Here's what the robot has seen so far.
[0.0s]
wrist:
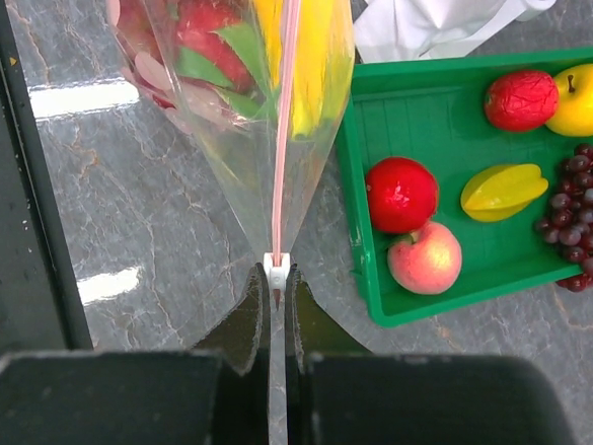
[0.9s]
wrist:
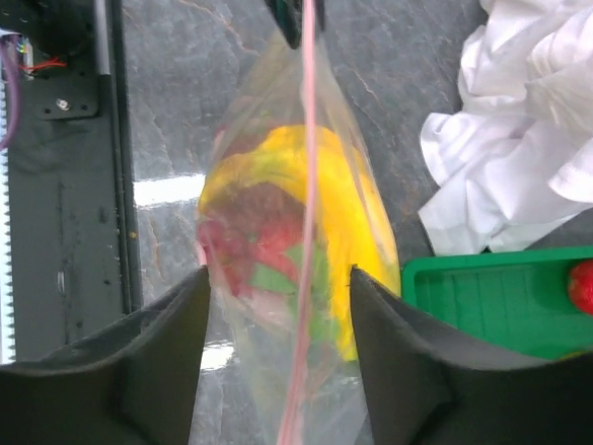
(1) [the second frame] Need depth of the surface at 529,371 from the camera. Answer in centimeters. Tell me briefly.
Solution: Close to 4.2cm.
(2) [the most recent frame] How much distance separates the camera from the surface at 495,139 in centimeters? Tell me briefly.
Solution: I'd estimate 43.3cm.
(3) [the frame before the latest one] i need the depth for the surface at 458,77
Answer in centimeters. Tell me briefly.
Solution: 42.2cm, roughly.
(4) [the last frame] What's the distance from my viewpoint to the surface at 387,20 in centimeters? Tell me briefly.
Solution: Its depth is about 47.9cm.
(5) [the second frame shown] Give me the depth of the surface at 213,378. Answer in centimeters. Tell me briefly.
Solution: The surface at 213,378 sits about 41.3cm away.
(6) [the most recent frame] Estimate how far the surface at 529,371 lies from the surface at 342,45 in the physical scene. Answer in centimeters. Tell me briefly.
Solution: About 48.6cm.
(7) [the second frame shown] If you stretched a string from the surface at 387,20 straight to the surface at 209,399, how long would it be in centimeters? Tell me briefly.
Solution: Straight line: 47.9cm.
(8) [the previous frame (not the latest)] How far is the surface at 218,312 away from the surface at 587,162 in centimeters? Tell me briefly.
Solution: Just about 44.6cm.
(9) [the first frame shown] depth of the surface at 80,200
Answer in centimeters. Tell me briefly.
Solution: Estimated at 35.2cm.
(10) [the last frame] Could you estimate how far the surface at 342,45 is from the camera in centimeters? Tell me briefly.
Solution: I'd say 47.1cm.
